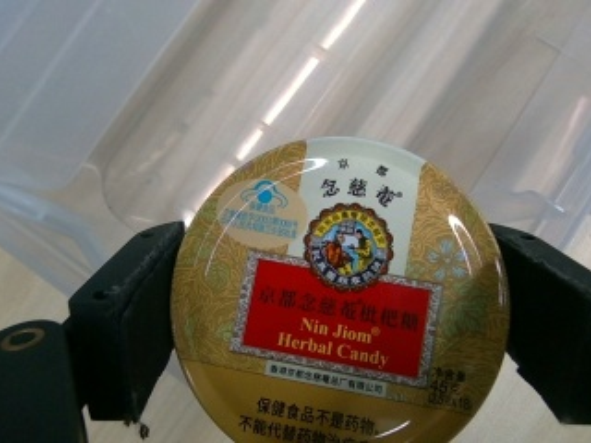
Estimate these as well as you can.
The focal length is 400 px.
Of the spot at pixel <152, 309> and the spot at pixel <65, 207>, the camera is farther from the spot at pixel <65, 207>.
The actual distance between the spot at pixel <65, 207> and the spot at pixel <521, 272> is close to 22 centimetres.
Looking at the spot at pixel <128, 227> and the spot at pixel <141, 338>, the camera sits closer to the spot at pixel <141, 338>.
By my estimate, the spot at pixel <224, 198> is 8 centimetres from the camera.
From where the picture was taken, the spot at pixel <253, 283> is about 8 centimetres away.
